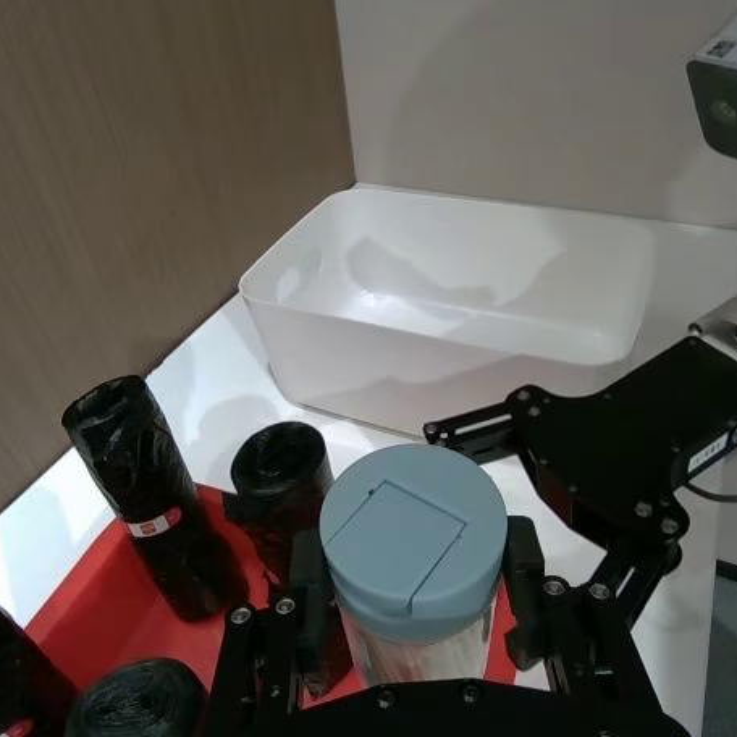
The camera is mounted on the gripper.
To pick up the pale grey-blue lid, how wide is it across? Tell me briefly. Approximately 49 millimetres.
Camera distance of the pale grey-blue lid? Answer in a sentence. I'd estimate 172 millimetres.
